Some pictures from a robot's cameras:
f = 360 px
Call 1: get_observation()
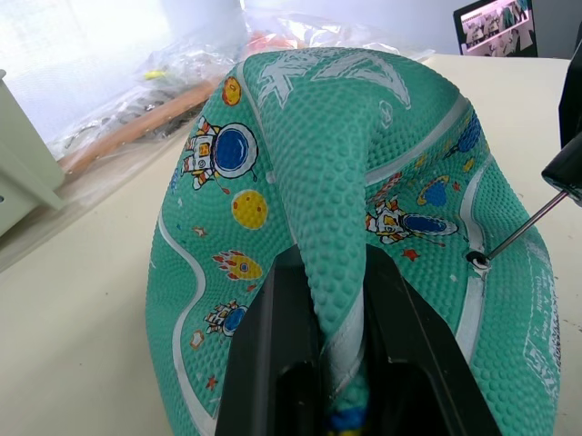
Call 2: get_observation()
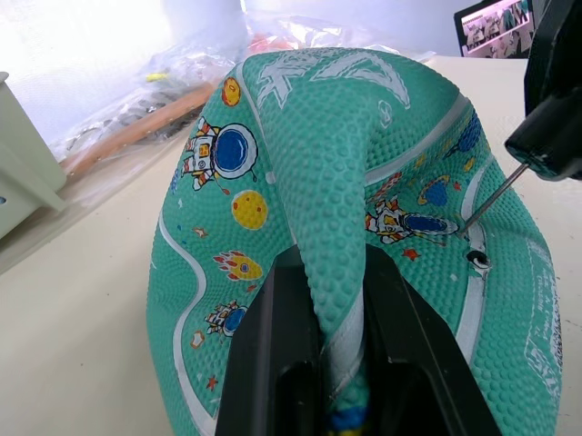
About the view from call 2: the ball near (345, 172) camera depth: 6.8cm
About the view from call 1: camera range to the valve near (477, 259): 11.1cm
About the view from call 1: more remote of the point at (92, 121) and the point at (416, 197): the point at (92, 121)
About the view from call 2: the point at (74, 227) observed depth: 32.5cm
